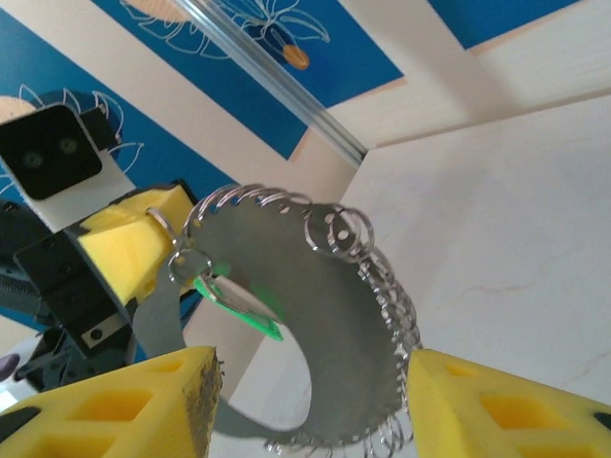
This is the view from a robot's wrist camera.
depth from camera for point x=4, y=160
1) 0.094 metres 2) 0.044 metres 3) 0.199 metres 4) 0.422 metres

3

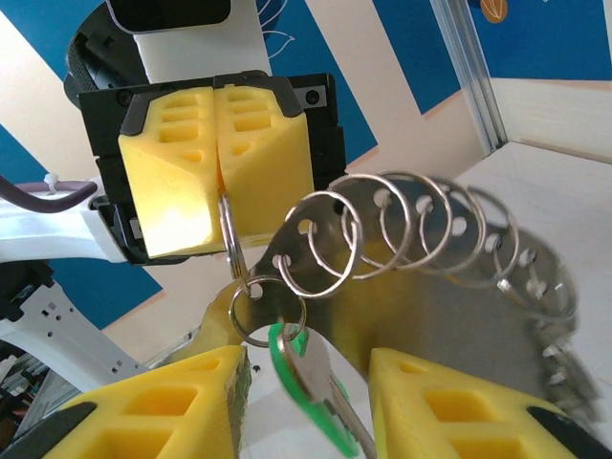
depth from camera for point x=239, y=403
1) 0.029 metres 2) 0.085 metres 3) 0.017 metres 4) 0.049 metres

2

